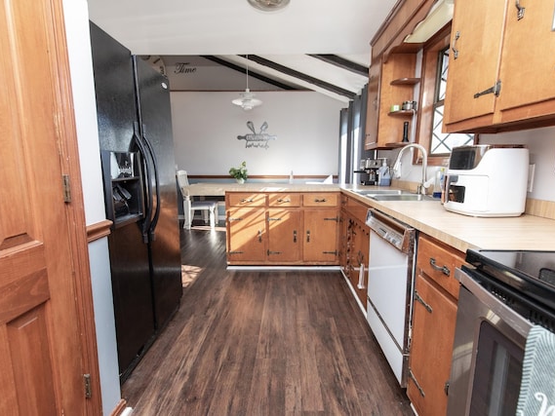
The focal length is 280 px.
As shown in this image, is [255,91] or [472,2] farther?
[255,91]

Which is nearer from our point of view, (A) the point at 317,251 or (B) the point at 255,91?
(A) the point at 317,251

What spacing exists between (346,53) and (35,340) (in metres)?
3.30

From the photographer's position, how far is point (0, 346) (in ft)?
2.30

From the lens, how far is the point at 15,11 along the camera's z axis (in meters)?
0.75

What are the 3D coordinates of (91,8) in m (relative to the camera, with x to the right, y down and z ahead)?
(-1.43, -1.54, 2.17)

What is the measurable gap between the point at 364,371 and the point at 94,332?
4.40 feet

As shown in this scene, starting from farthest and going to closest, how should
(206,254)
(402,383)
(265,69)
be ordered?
1. (265,69)
2. (206,254)
3. (402,383)

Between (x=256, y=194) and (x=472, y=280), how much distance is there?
236 centimetres

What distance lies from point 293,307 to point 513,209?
161 centimetres

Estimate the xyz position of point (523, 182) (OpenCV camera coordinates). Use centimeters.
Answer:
(109, -11, 119)

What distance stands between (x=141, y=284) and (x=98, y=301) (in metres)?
0.50

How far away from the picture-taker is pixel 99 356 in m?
1.14

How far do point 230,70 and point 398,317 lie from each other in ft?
23.1

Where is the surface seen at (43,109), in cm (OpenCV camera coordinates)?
(-69, -29, 83)

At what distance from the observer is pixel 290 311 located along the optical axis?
7.20 ft

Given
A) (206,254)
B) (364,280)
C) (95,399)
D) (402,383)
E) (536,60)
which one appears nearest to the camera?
(536,60)

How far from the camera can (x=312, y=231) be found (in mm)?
2950

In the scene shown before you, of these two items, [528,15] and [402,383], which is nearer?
[528,15]

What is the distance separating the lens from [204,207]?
5.10 metres

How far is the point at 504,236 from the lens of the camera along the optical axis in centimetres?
90

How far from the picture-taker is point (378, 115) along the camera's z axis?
2.55 metres

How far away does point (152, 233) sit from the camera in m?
1.70
